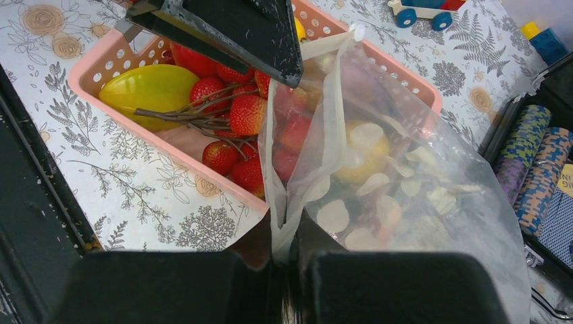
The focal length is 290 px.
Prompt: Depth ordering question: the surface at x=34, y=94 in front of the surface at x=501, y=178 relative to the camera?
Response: Yes

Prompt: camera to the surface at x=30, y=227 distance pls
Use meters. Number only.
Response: 0.264

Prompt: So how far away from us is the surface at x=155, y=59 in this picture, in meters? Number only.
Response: 0.301

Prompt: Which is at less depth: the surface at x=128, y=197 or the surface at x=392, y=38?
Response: surface at x=128, y=197

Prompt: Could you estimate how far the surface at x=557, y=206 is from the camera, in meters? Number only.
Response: 0.384

